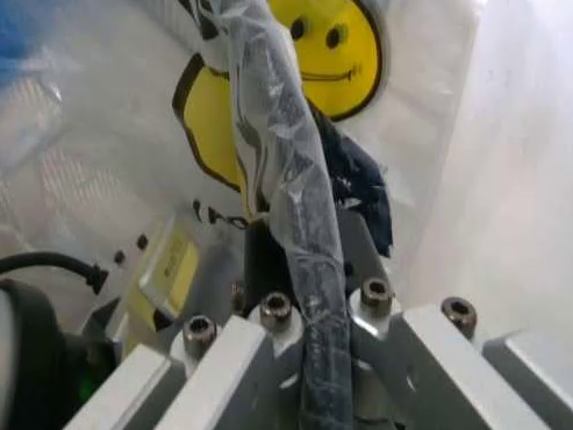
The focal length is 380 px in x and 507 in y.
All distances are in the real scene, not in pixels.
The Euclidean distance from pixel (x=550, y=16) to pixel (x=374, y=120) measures 16.3 centimetres.
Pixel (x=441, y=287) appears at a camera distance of 46.4 centimetres.
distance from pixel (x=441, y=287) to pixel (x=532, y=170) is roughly 13.6 centimetres
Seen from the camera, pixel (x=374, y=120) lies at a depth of 40.9 centimetres.
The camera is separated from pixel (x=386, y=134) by 40.5 centimetres.
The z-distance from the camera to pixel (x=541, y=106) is 37.4 centimetres.
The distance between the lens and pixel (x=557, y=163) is 38.7 centimetres.
